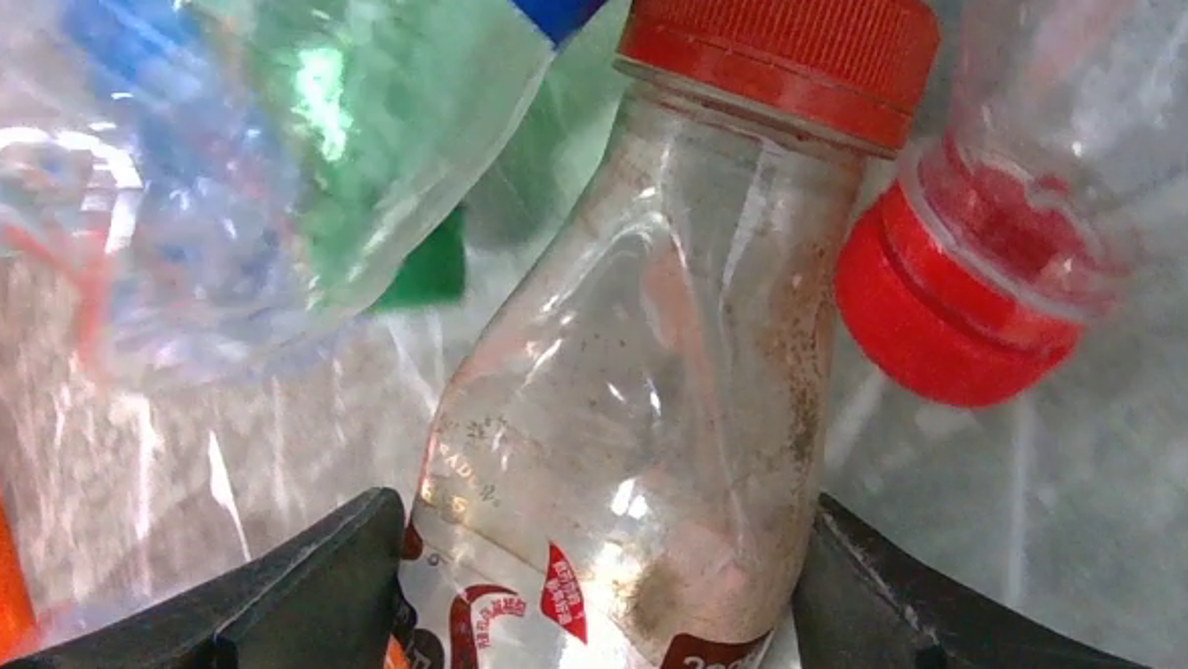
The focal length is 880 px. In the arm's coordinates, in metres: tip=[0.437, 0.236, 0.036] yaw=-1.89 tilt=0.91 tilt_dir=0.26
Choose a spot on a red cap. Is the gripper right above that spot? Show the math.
Red cap: pixel (766, 21)
Where the gripper would land: (602, 510)
Gap right in the image ≈ 0.043 m
Gap up in the image ≈ 0.068 m
Image right, in the arm's axes = (cos(yaw), sin(yaw)) = (cos(-1.89), sin(-1.89)) = (-0.314, -0.949)
Image up, in the arm's axes = (-sin(yaw), cos(yaw)) = (0.949, -0.314)
Move = gap right · image right + gap up · image up = 0.043 · (-0.314, -0.949) + 0.068 · (0.949, -0.314) = (0.051, -0.062) m
Goal = tip + move = (0.437, 0.236) + (0.051, -0.062) = (0.488, 0.174) m
Length of the move = √(0.051² + (-0.062)²) = 0.080 m
Lined up (within 0.02 m)? 0.080 ≥ 0.02, so no
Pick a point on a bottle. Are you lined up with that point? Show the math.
Bottle: pixel (623, 453)
Where the gripper would land: (602, 510)
Gap right in the image ≈ 0.027 m
Gap up in the image ≈ 0.018 m
Image right, in the arm's axes = (cos(yaw), sin(yaw)) = (cos(-1.89), sin(-1.89)) = (-0.314, -0.949)
Image up, in the arm's axes = (-sin(yaw), cos(yaw)) = (0.949, -0.314)
Move = gap right · image right + gap up · image up = 0.027 · (-0.314, -0.949) + 0.018 · (0.949, -0.314) = (0.009, -0.031) m
Goal = tip + move = (0.437, 0.236) + (0.009, -0.031) = (0.446, 0.205) m
Length of the move = √(0.009² + (-0.031)²) = 0.032 m
Lined up (within 0.02 m)? 0.032 ≥ 0.02, so no
